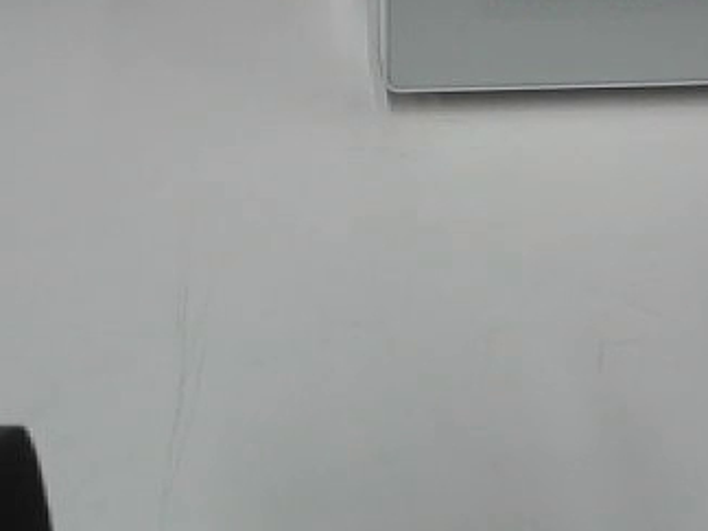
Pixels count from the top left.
**Question:** Would the surface at <376, 497> be more than 0.23m from the camera in this shot? True or false?
**Answer:** True.

**Question:** What is the direct line distance between the surface at <534, 239> and the surface at <442, 394>, in metres? Leave out the unit.
**Answer:** 0.093

**Question:** Estimate how far the surface at <101, 44> lies from the surface at <66, 501> in the physical scene. Report lengths in metres. Leave out the unit.
**Answer:** 0.267

**Question:** Who's farther from the camera here, the surface at <101, 44> or the surface at <66, 501>?
**Answer:** surface at <101, 44>

**Question:** What distance separates the surface at <534, 239> from the camera, in metres? Leave out the unit.
**Answer:** 0.487

**Question:** What is the distance between the camera and the surface at <442, 394>, in metres? Leave out the unit.
**Answer:** 0.437

**Question:** What's the 3D distance the surface at <599, 3> to the surface at <376, 497>, in metres? Leave out the unit.
**Answer:** 0.249

**Question:** Check whether the distance from the camera to the surface at <599, 3> is below 0.27m. True or false?
**Answer:** False.

